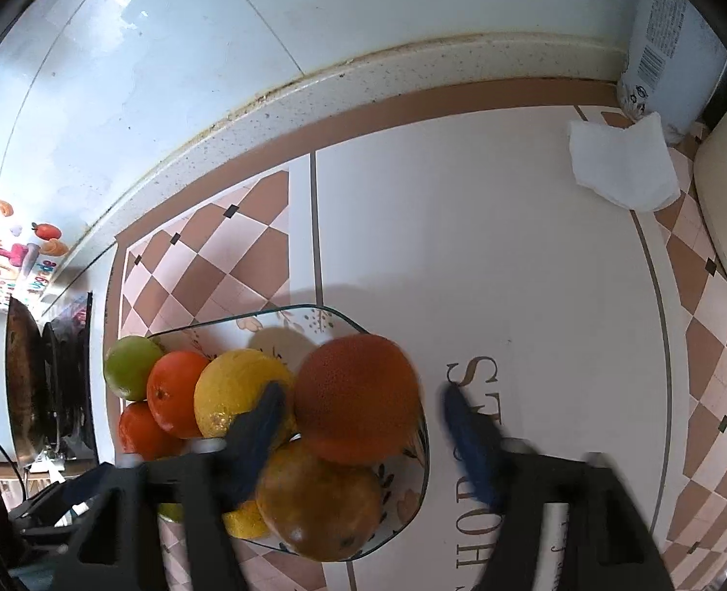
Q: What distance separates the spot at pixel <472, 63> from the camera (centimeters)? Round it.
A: 17
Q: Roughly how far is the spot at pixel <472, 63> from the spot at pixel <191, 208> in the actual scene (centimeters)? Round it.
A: 29
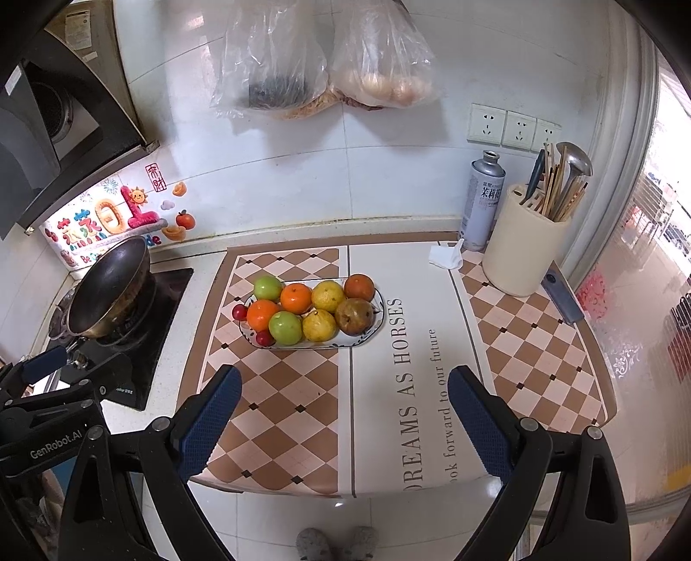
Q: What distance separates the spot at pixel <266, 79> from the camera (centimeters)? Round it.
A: 28
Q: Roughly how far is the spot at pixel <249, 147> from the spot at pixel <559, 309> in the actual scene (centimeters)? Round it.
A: 76
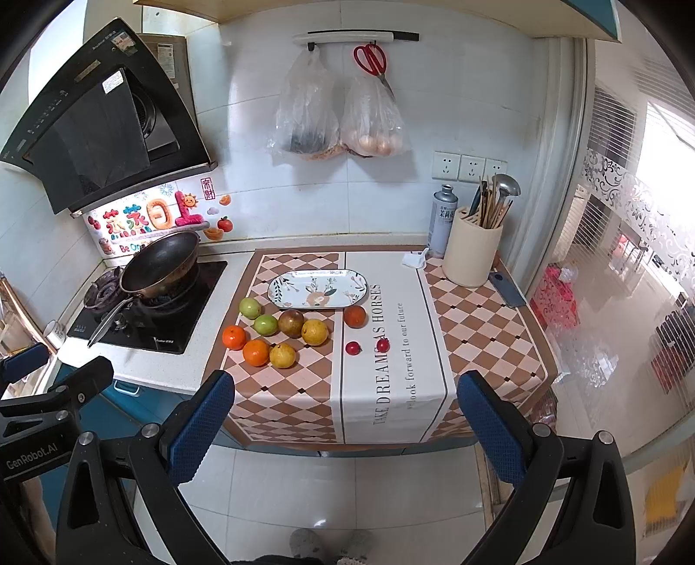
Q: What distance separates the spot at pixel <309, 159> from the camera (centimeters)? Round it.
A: 69
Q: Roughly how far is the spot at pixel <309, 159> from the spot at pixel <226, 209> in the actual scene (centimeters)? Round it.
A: 35
